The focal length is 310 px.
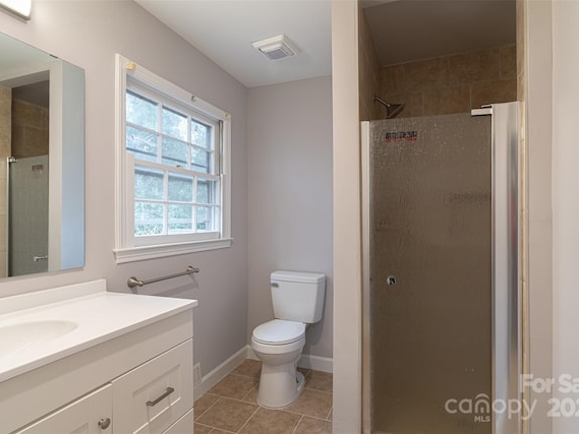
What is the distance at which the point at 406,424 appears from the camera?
1.56 m

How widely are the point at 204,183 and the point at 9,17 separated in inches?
52.4

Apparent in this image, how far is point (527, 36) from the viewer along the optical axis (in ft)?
4.30

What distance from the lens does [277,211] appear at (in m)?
2.65

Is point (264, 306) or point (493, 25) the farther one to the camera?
point (264, 306)

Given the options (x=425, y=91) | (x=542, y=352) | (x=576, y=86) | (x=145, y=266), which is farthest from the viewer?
(x=425, y=91)

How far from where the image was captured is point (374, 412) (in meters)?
1.60

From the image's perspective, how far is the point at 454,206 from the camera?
57.9 inches

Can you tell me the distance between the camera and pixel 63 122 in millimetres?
1359

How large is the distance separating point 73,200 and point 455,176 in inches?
69.0

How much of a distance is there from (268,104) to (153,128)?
3.61 ft

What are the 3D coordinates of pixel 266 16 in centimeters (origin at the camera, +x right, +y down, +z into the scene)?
(-13, -115, 179)

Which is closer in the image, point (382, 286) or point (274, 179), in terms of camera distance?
point (382, 286)

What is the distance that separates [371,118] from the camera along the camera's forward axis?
78.3 inches

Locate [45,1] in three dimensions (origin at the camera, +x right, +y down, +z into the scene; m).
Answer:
(-1.00, -0.88, 1.30)

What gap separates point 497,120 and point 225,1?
4.94ft

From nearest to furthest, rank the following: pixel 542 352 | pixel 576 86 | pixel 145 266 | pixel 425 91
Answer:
pixel 576 86 < pixel 542 352 < pixel 145 266 < pixel 425 91

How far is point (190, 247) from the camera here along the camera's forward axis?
2.07 m

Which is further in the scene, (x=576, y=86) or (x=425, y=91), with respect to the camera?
(x=425, y=91)

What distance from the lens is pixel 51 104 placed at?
4.35 ft

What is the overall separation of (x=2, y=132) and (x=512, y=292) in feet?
7.15

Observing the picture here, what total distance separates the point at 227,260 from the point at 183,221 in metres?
0.50

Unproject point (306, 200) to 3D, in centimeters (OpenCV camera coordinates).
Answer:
(14, -13, 254)
